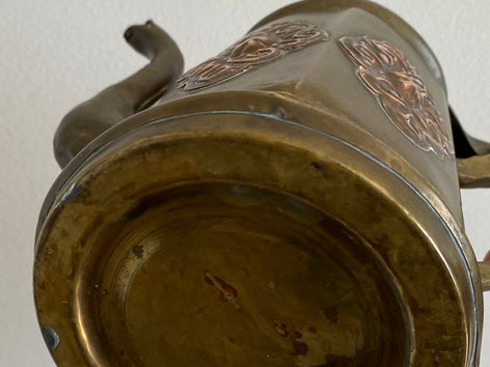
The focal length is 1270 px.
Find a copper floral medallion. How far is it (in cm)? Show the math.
Pixel: (252, 52)
Opposite edges: (178, 84), (319, 27)
Size in the image = √((319 - 178)² + (84 - 27)²) = 152 px
Real size ≈ 4.7 cm
Depth = focal length × real size / size in the image = 1270 × 4.7 / 152 = 39.3 cm
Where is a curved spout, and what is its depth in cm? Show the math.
Pixel: (121, 92)
Opposite edges: (56, 158), (172, 41)
Size in the image = √((172 - 56)² + (158 - 41)²) = 165 px
Real size ≈ 5.3 cm
Depth = focal length × real size / size in the image = 1270 × 5.3 / 165 = 40.8 cm
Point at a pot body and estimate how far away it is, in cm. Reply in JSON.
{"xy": [270, 256], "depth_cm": 35.1}
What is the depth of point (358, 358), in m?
0.359
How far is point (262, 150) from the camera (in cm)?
32.5
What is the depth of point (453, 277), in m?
0.333
